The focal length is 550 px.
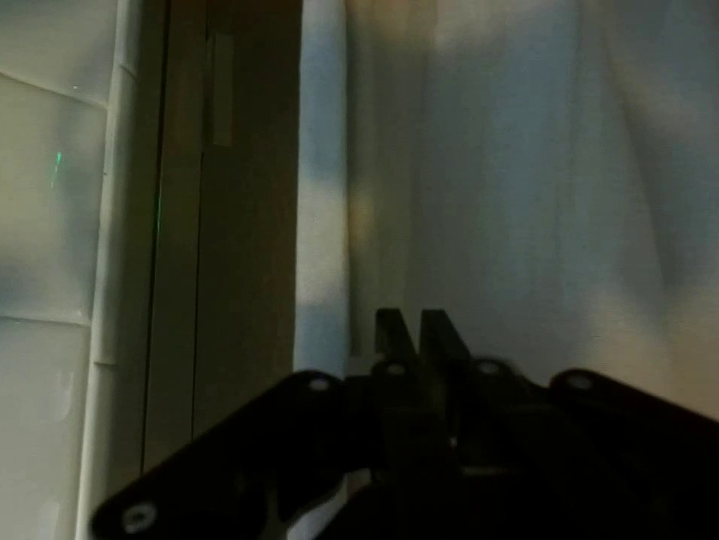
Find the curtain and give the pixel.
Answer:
(508, 188)

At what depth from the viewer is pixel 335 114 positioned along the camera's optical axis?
0.641 feet

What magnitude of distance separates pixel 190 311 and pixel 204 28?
23.7cm

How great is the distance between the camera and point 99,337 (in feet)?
0.772

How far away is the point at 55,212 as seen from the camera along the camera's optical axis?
23.5 centimetres

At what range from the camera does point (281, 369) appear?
15.84 inches

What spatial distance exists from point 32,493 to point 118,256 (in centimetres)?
10.5

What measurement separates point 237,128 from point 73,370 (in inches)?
10.16

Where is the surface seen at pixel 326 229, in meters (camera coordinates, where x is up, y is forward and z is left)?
(0.013, 0.185, 0.011)

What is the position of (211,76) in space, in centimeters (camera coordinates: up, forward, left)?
(15.6, 43.5, 11.9)

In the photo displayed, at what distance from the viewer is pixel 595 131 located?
0.315 m

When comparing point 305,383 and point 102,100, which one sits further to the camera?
point 102,100

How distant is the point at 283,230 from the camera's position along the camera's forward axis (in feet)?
1.402

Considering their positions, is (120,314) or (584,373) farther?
(120,314)

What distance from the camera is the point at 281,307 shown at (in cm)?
41.4

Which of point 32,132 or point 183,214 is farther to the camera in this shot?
point 183,214

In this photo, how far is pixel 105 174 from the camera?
10.06 inches

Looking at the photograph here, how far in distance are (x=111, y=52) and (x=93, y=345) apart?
0.151 m
